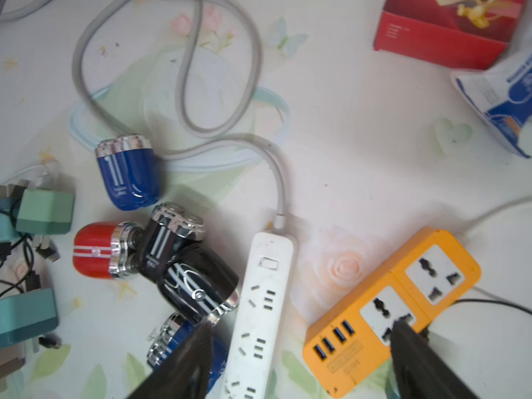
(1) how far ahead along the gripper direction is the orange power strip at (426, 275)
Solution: 3.5in
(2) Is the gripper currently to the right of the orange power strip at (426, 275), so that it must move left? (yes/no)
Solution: No
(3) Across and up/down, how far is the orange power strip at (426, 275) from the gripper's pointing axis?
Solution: 4.1in to the right; 2.3in down
